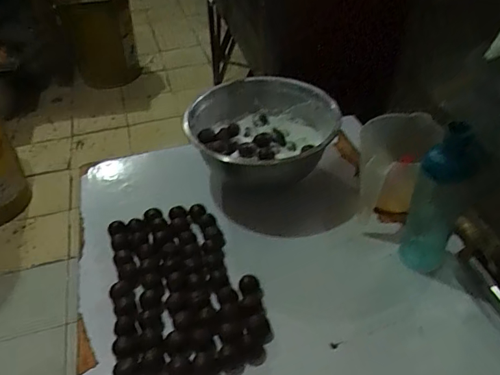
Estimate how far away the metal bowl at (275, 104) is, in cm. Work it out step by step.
Opposite edges: (182, 126), (340, 126)
True size ≈ 33.8 cm
Size in the image = 340 - 182 = 158 px
Focal length ≈ 440 px
Depth = focal length × true size / size in the image = 440 × 33.8 / 158 = 94.1 cm
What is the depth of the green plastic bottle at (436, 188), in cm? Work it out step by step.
Opposite edges: (474, 135), (402, 262)
True size ≈ 23.2 cm
Size in the image = √((474 - 402)² + (262 - 135)²) = 146 px
Depth = focal length × true size / size in the image = 440 × 23.2 / 146 = 69.9 cm
